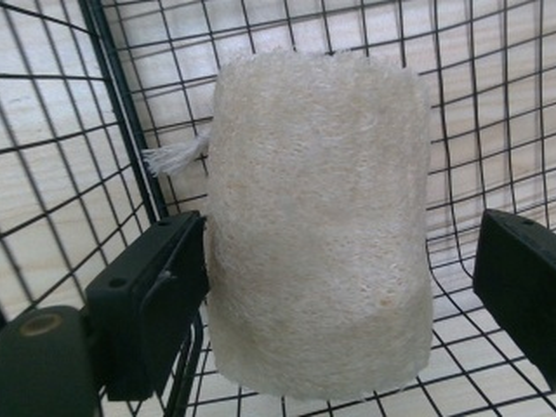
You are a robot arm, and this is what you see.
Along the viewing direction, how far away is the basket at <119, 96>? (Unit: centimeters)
It's about 12.7 centimeters away.
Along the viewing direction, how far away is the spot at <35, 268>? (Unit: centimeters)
It's about 14.8 centimeters away.
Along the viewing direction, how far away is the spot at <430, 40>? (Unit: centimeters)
It's about 13.0 centimeters away.
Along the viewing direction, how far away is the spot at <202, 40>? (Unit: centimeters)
It's about 12.7 centimeters away.
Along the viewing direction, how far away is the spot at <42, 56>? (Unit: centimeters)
It's about 12.6 centimeters away.
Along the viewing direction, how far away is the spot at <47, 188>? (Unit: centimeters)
It's about 13.9 centimeters away.
